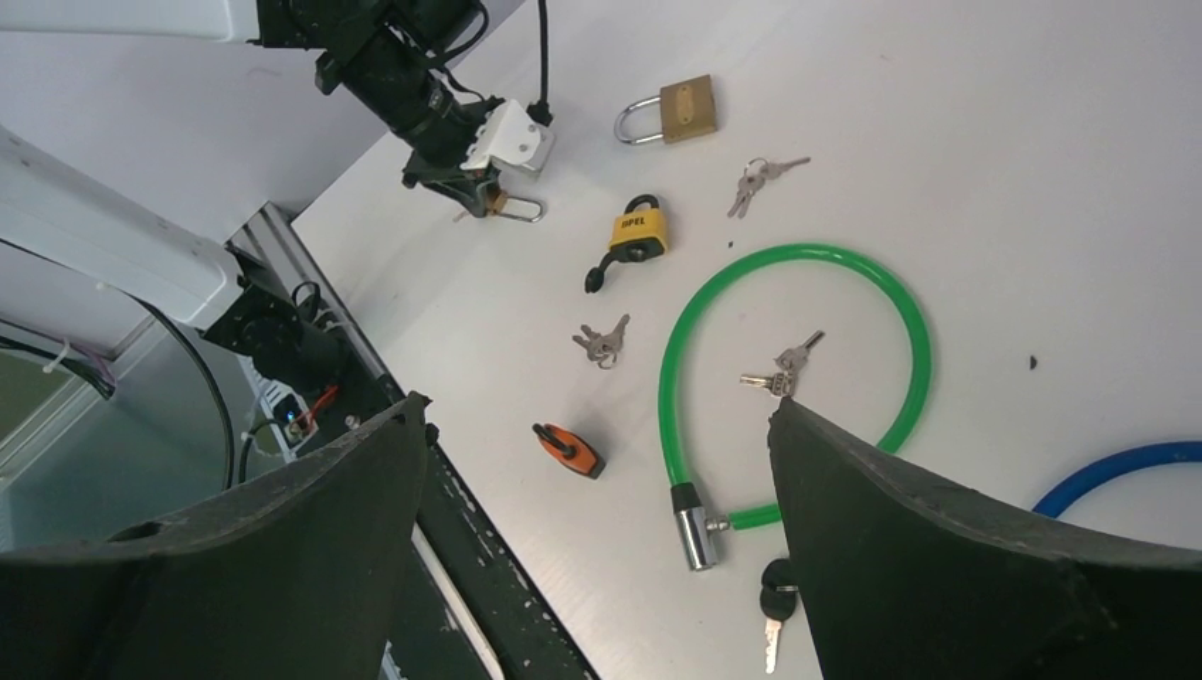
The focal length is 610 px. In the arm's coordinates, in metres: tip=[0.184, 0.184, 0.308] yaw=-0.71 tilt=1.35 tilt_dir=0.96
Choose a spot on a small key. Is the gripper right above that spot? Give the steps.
Small key: pixel (774, 169)
Where the gripper would land: (778, 546)
Offset right in the picture ≈ 0.032 m
Offset up in the picture ≈ 0.311 m
Picture right, in the arm's axes = (cos(yaw), sin(yaw)) = (cos(-0.71), sin(-0.71)) = (0.758, -0.652)
Picture up, in the arm's axes = (-sin(yaw), cos(yaw)) = (0.652, 0.758)
Move = offset right × picture right + offset up × picture up = 0.032 × (0.758, -0.652) + 0.311 × (0.652, 0.758) = (0.227, 0.215) m
New position = tip + move = (0.184, 0.184) + (0.227, 0.215) = (0.411, 0.399) m
Distance to move = √(0.227² + 0.215²) = 0.313 m
Lined up (within 0.02 m)? 0.313 ≥ 0.02, so no
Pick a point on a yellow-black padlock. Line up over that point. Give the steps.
Yellow-black padlock: pixel (639, 227)
Where the gripper would land: (778, 546)
Offset right in the picture ≈ -0.082 m
Offset up in the picture ≈ 0.260 m
Picture right, in the arm's axes = (cos(yaw), sin(yaw)) = (cos(-0.71), sin(-0.71)) = (0.758, -0.652)
Picture up, in the arm's axes = (-sin(yaw), cos(yaw)) = (0.652, 0.758)
Move = offset right × picture right + offset up × picture up = -0.082 × (0.758, -0.652) + 0.260 × (0.652, 0.758) = (0.107, 0.251) m
New position = tip + move = (0.184, 0.184) + (0.107, 0.251) = (0.291, 0.435) m
Distance to move = √(0.107² + 0.251²) = 0.273 m
Lined up before the move (within 0.02 m)? 0.273 ≥ 0.02, so no
